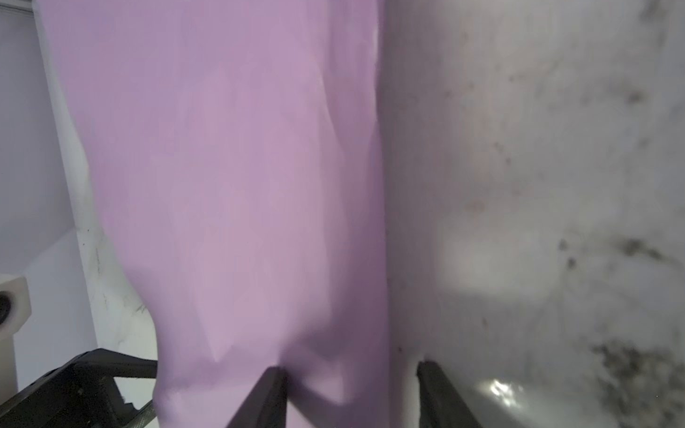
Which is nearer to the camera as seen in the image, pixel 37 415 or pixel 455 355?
pixel 455 355

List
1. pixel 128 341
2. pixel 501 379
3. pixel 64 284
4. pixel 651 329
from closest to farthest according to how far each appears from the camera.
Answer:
pixel 651 329
pixel 501 379
pixel 128 341
pixel 64 284

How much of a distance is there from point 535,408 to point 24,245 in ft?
2.570

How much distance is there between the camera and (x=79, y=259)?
62.2cm

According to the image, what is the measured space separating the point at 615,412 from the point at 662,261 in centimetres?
3.3

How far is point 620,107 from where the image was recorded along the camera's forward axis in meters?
0.058

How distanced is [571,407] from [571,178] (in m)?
0.049

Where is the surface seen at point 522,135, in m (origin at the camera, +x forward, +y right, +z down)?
(0.069, 0.040, -0.017)

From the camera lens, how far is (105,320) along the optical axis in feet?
1.640

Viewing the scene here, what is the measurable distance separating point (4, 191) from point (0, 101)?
0.146 meters

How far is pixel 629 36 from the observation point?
55 millimetres

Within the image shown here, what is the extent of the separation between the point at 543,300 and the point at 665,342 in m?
0.020

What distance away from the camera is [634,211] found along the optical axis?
0.195 feet

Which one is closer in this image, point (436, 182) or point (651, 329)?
point (651, 329)

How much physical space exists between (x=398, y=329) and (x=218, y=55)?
0.091 m

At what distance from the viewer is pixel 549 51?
0.063 metres

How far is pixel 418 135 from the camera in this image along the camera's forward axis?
8.5 cm

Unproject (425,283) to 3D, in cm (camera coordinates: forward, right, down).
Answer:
(9.4, 2.4, 1.9)

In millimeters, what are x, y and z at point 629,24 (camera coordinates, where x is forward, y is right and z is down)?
(55, 52, -32)

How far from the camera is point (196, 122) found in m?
0.087

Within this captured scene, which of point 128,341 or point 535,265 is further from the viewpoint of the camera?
point 128,341

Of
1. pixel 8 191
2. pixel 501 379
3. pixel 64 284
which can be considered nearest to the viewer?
pixel 501 379

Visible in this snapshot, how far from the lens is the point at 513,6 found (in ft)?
0.215
